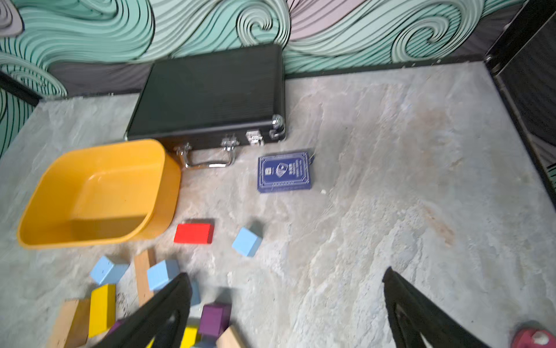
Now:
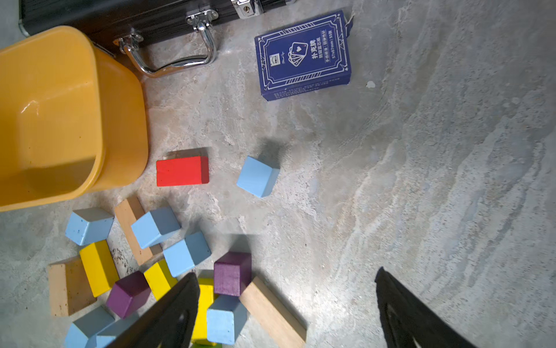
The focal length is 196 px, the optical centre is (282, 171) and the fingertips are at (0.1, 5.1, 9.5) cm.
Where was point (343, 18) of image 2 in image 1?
[308, 154]
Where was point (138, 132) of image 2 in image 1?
[172, 202]
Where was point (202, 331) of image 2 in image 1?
out of view
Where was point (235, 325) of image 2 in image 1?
out of view
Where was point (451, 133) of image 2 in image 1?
[370, 226]
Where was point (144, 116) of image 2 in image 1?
[177, 192]
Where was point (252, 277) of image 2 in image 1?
[229, 325]
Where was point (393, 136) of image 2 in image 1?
[335, 224]
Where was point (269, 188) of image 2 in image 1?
[253, 251]
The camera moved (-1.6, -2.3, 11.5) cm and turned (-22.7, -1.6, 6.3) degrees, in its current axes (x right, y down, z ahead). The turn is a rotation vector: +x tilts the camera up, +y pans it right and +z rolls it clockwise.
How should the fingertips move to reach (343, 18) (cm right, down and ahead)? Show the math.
Same point in image 1: (308, 154)
Lens distortion: small, but non-square pixels can throw off triangulation
Depth ≈ 18.5 cm
Right of the camera ≈ 5.7 cm
Down from the camera ≈ -13.6 cm
From the fingertips = (right, down, depth) - fingertips = (5.7, -13.6, 18.5) - (0.1, 5.1, 9.5) = (5.6, -18.7, 9.0) cm
If I closed now, would that point be between the fingertips? no
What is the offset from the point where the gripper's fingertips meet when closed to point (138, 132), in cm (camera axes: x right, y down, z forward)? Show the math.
Same point in image 1: (172, 202)
Lens distortion: small
Without the rotation = (172, 202) rotated by (22.7, 1.6, -6.3) degrees = (178, 135)
Disparity in x = 178 - 138 = 40 px
Pixels from centre = 178 - 282 = -104 px
Depth = (focal length * move right - pixels from centre * move ahead) / disparity = (196 * (-1.6) - (-104) * 11.5) / 40 = (-313.6 - (-1196)) / 40 = 882.4 / 40 = 22.1 cm
Right of the camera ≈ -16.3 cm
Down from the camera ≈ -4.2 cm
From the fingertips = (right, down, depth) - fingertips = (-16.3, -4.2, 22.1) - (0.1, 5.1, 9.5) = (-16.4, -9.3, 12.6) cm
If I closed now, would that point be between the fingertips? no
